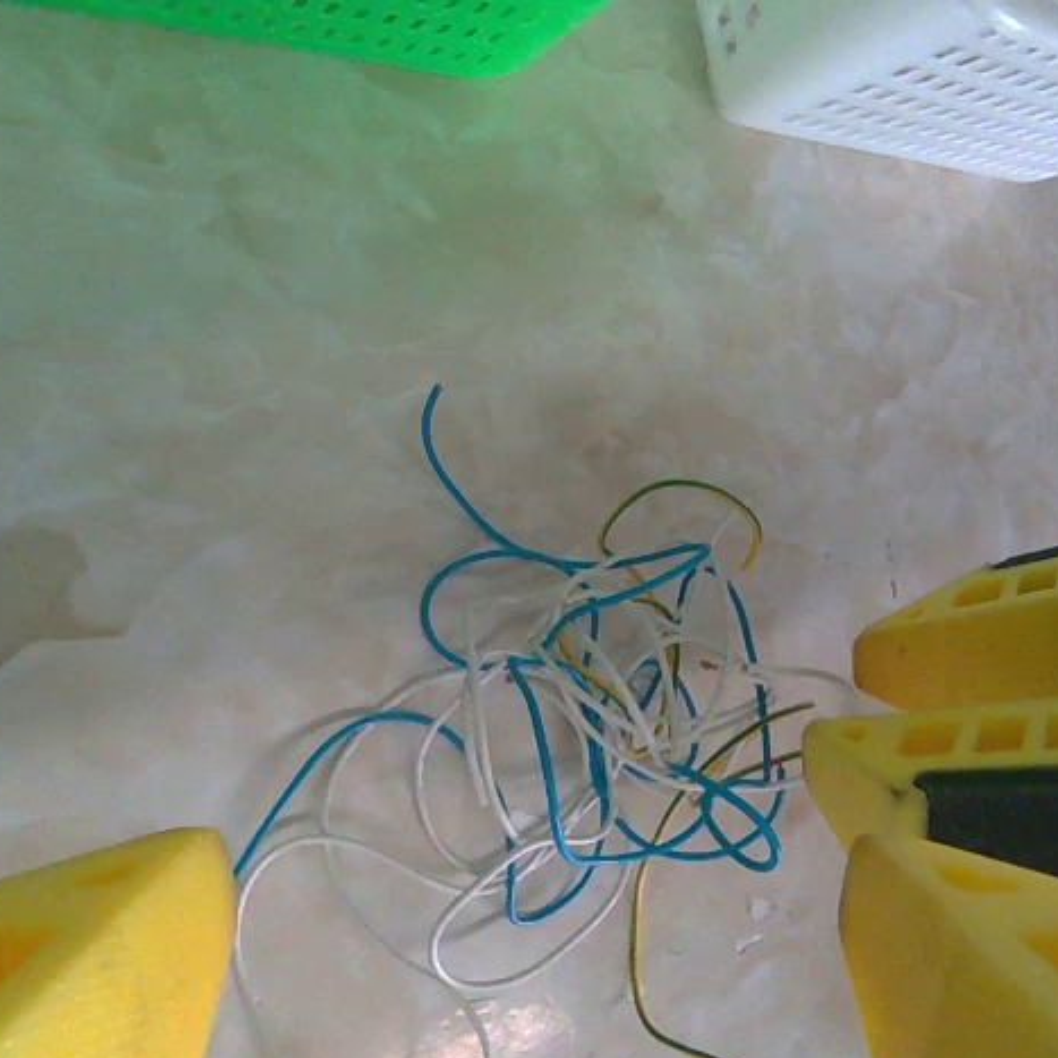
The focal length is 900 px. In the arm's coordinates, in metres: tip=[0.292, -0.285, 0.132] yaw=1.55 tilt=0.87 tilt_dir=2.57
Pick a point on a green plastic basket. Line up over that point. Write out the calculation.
Green plastic basket: at (483, 39)
Spot straight below the gripper: (246, 826)
Offset right in the picture: about 0.033 m
Offset up in the picture: about 0.193 m
Picture right, in the arm's axes = (cos(yaw), sin(yaw)) = (cos(1.55), sin(1.55)) = (0.021, 1.000)
Picture up, in the arm's axes = (-sin(yaw), cos(yaw)) = (-1.000, 0.021)
Move = offset right * picture right + offset up * picture up = 0.033 * (0.021, 1.000) + 0.193 * (-1.000, 0.021) = (-0.192, 0.037) m
New position = tip + move = (0.292, -0.285) + (-0.192, 0.037) = (0.100, -0.248) m
Length of the move = sqrt((-0.192)^2 + 0.037^2) = 0.196 m
Lined up to begin with (within 0.02 m)? 0.196 >= 0.02, so no
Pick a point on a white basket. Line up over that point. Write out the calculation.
White basket: at (1002, 89)
Spot straight below the gripper: (246, 826)
Offset right in the picture: about 0.185 m
Offset up in the picture: about 0.214 m
Picture right, in the arm's axes = (cos(yaw), sin(yaw)) = (cos(1.55), sin(1.55)) = (0.021, 1.000)
Picture up, in the arm's axes = (-sin(yaw), cos(yaw)) = (-1.000, 0.021)
Move = offset right * picture right + offset up * picture up = 0.185 * (0.021, 1.000) + 0.214 * (-1.000, 0.021) = (-0.210, 0.189) m
New position = tip + move = (0.292, -0.285) + (-0.210, 0.189) = (0.082, -0.096) m
Length of the move = sqrt((-0.210)^2 + 0.189^2) = 0.283 m
Lined up to begin with (within 0.02 m)? 0.283 >= 0.02, so no
